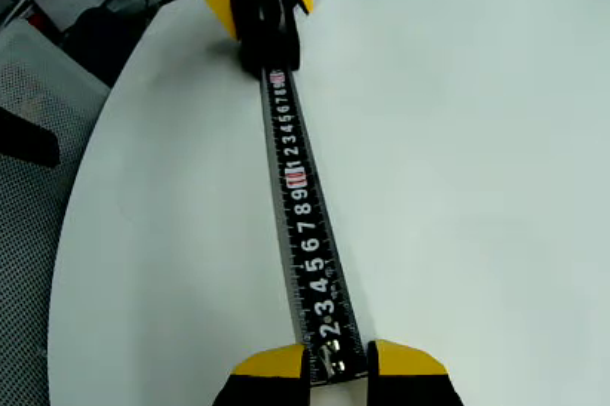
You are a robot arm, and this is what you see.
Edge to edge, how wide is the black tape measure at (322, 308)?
The black tape measure at (322, 308) has a width of 0.025 metres.

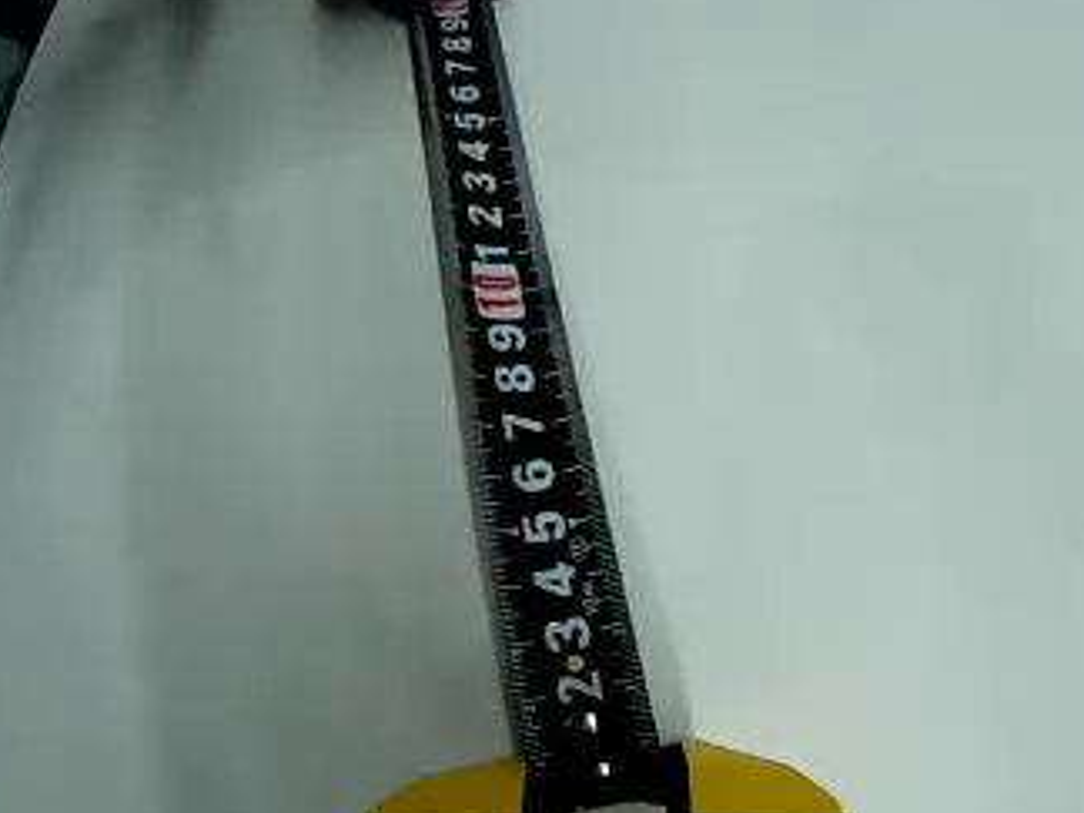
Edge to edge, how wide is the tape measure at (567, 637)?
The tape measure at (567, 637) has a width of 0.021 metres.

